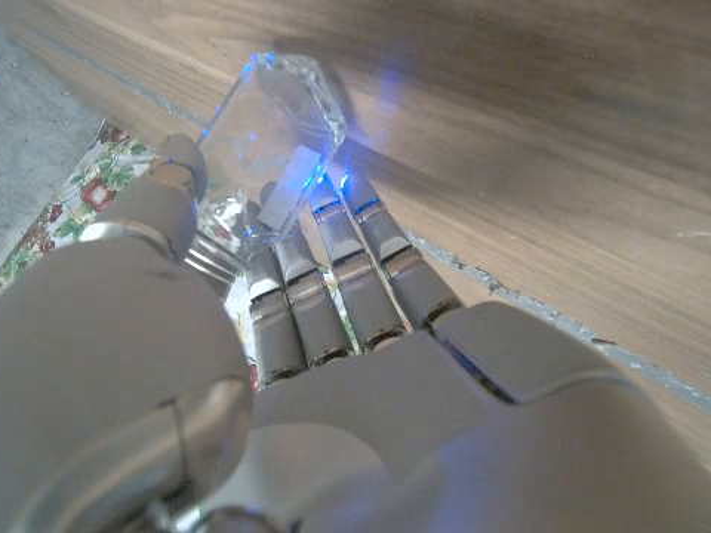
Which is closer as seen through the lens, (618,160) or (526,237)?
(618,160)

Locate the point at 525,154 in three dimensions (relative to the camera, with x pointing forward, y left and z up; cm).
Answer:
(12.0, -5.7, 3.5)

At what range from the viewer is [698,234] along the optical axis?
0.353 feet

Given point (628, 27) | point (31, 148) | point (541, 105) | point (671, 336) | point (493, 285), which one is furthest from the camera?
point (31, 148)

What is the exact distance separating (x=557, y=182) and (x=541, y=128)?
0.022m

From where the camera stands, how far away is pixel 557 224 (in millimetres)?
138

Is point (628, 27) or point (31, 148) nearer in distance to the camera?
point (628, 27)

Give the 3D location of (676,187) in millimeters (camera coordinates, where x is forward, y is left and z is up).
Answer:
(100, -87, 20)

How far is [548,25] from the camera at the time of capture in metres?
0.085

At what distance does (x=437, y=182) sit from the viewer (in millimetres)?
162

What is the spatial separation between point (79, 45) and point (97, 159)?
49.4 cm

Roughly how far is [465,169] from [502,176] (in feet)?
0.049

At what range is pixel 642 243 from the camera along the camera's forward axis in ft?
0.401

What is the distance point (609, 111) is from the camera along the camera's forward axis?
93 millimetres

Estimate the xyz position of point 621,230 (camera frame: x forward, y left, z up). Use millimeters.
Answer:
(122, -90, 11)

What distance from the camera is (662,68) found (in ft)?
0.262

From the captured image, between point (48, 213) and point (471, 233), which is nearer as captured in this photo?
point (471, 233)

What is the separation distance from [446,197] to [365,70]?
0.067m

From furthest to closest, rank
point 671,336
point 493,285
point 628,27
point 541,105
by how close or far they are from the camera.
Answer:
point 493,285 → point 671,336 → point 541,105 → point 628,27

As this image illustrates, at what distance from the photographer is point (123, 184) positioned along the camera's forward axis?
67.4cm

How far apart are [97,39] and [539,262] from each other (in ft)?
1.352

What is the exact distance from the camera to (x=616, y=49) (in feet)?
0.268

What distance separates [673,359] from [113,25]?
0.407m
